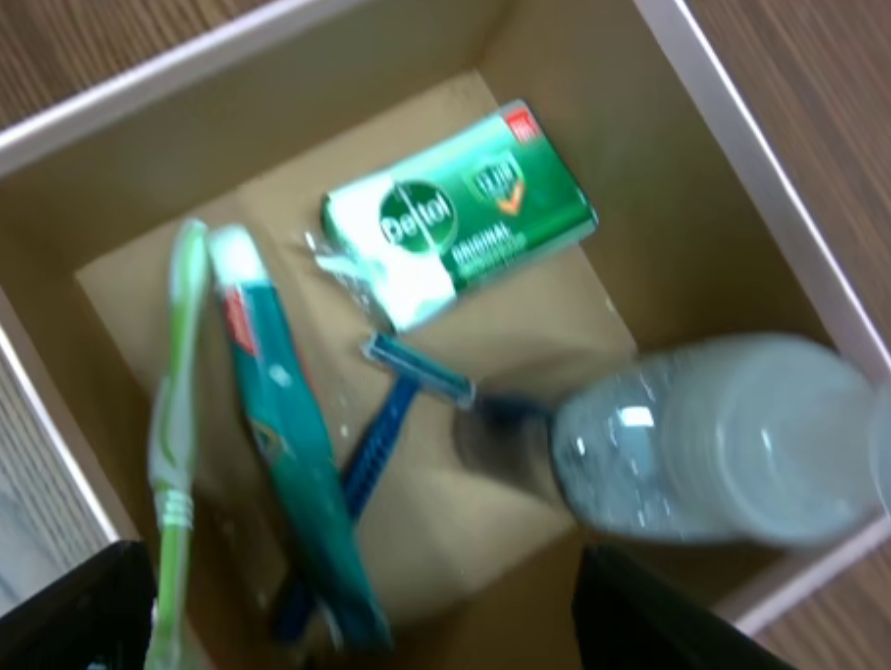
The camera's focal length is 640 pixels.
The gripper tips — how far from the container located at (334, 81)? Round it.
0.16 m.
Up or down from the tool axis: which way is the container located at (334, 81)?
Up.
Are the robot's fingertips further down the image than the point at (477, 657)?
No.
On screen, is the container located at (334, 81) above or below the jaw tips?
Above.
